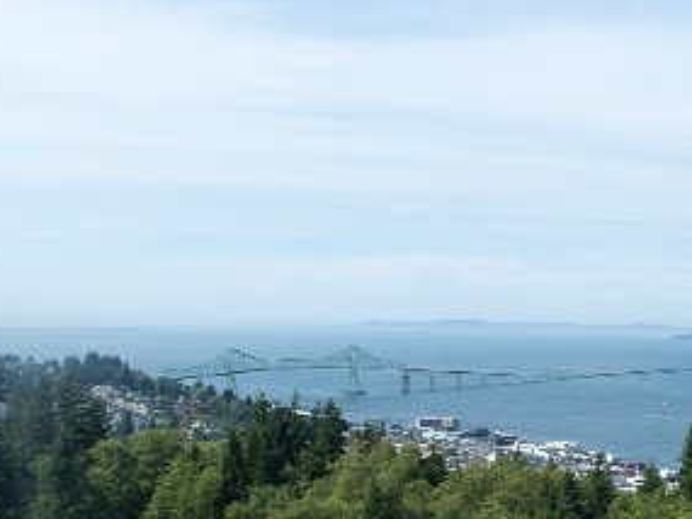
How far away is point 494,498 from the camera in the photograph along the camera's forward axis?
2801 inches

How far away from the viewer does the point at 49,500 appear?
250 ft

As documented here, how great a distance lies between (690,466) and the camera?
225ft

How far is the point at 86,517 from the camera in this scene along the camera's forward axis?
7943 cm

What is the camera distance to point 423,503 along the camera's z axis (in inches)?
2815
